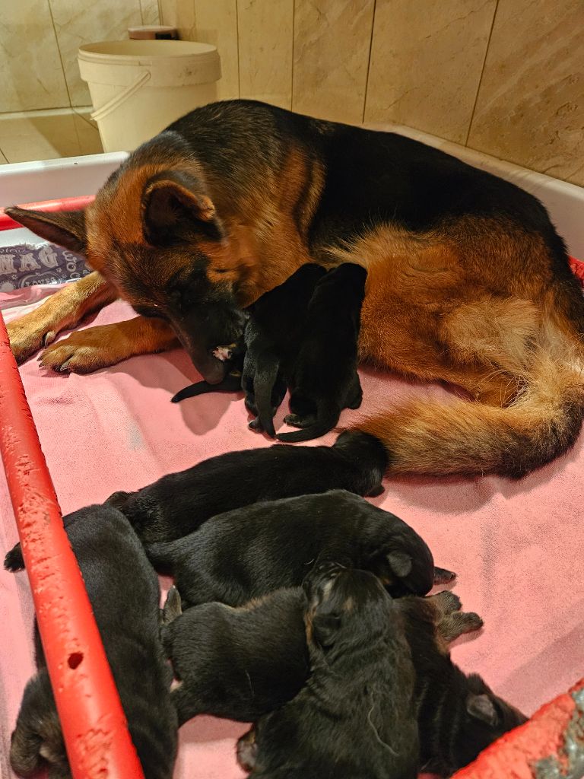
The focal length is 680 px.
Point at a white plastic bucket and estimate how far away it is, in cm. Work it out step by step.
Position in the image: (147, 86)
Endpoints: (92, 101), (220, 62)
Size in pixels = √((220 - 92)² + (101 - 62)²) = 134 px
Actual size ≈ 27.0 cm
Distance from the camera = focal length · actual size / size in pixels = 680 · 27.0 / 134 = 137.0 cm
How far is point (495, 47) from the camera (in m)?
1.081
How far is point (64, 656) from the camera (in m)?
0.485
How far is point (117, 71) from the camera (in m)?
1.330
